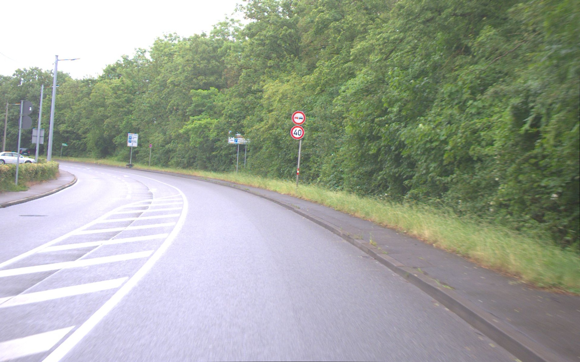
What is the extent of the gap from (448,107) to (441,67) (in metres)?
4.07

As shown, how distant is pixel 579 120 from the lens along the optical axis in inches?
578

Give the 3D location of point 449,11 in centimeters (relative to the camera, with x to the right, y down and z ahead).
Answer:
(417, -425, 2670)

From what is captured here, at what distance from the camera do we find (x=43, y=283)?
12.9 meters

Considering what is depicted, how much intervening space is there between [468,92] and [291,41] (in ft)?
148

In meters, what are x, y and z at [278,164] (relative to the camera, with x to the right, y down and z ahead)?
(-0.63, -0.86, 68.26)

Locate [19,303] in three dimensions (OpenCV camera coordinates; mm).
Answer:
(-2890, 1354, 11150)

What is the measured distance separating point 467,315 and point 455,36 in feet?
64.6

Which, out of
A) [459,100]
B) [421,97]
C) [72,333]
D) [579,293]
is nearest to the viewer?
[72,333]

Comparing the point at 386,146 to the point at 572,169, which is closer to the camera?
the point at 572,169

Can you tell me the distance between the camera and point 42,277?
1363 cm

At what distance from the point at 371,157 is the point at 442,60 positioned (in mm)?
10651

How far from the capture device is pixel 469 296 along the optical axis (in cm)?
1133

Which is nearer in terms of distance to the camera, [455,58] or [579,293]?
[579,293]

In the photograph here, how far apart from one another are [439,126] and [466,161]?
1079mm

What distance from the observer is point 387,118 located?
99.5 feet

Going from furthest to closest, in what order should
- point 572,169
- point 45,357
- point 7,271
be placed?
point 572,169
point 7,271
point 45,357

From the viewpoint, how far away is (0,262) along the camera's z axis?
15370 millimetres

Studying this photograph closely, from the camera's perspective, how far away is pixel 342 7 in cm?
5445

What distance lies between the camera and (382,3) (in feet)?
160

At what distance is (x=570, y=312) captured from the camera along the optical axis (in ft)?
33.2

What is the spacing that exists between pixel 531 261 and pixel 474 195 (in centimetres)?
1016
